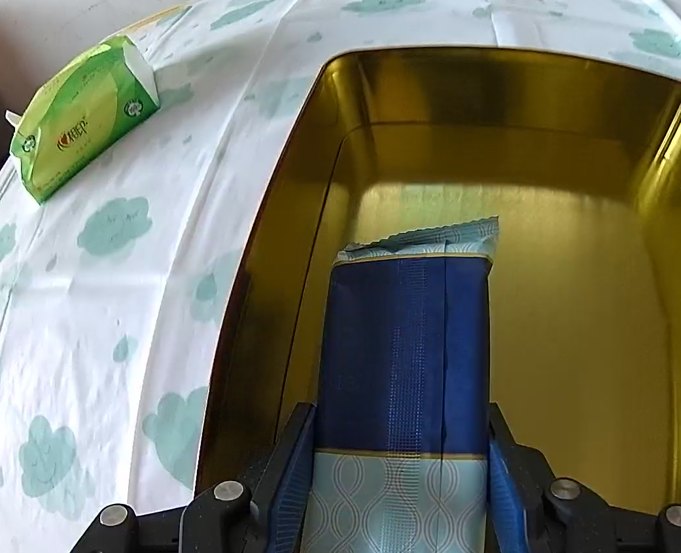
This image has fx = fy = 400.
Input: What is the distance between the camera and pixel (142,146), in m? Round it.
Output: 0.26
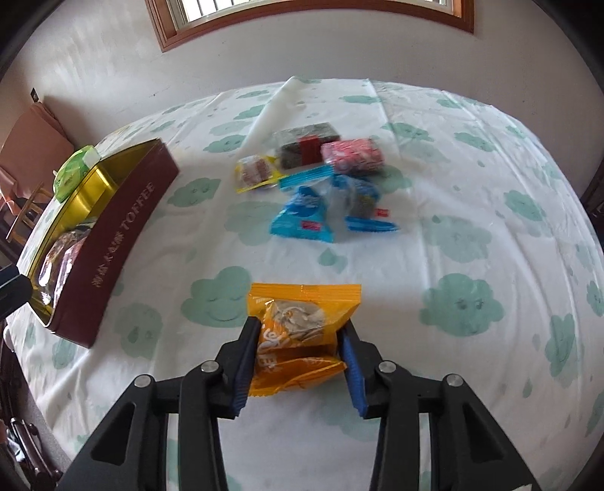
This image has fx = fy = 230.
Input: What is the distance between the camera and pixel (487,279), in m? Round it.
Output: 0.13
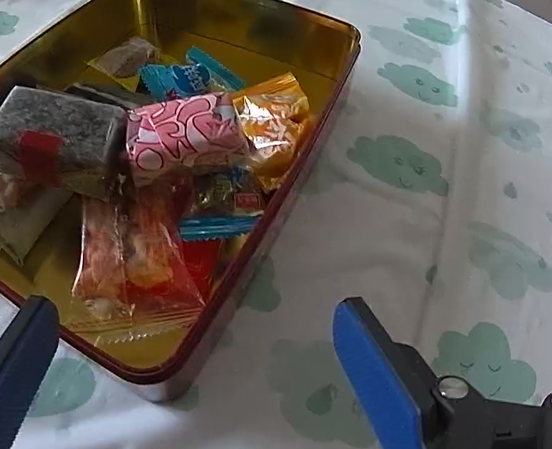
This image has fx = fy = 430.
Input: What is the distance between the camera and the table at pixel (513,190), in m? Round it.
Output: 0.26
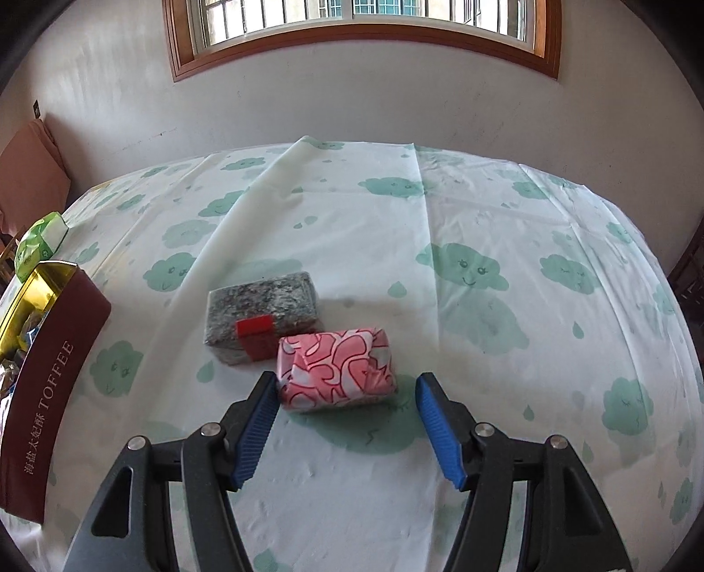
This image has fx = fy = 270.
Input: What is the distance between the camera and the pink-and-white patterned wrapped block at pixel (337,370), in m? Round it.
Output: 0.11
